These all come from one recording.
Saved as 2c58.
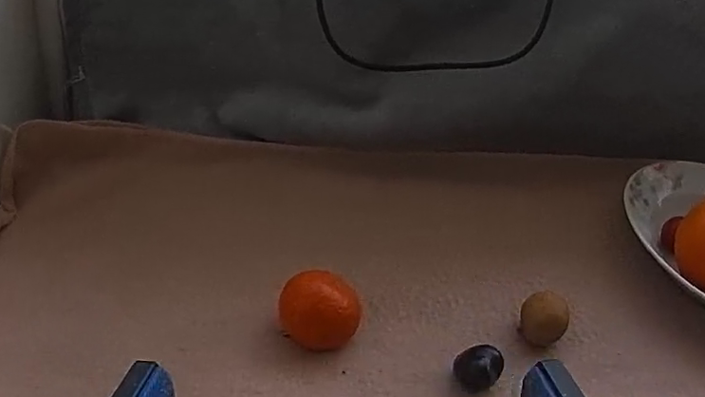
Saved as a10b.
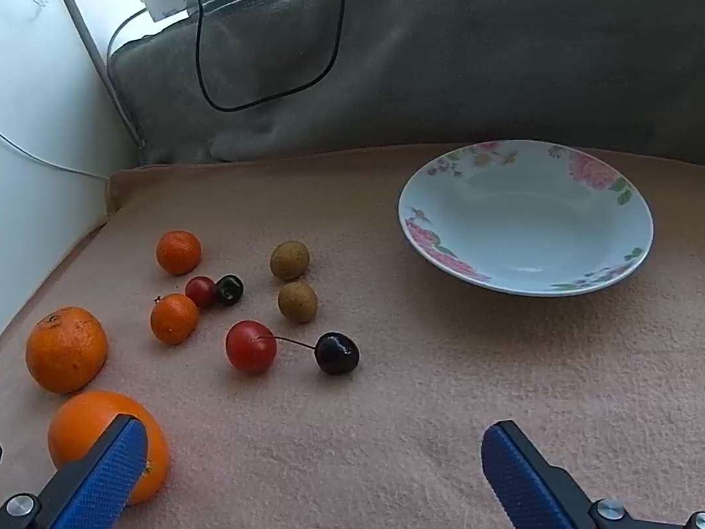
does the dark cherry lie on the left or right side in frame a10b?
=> Left.
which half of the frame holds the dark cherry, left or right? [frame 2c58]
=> Right.
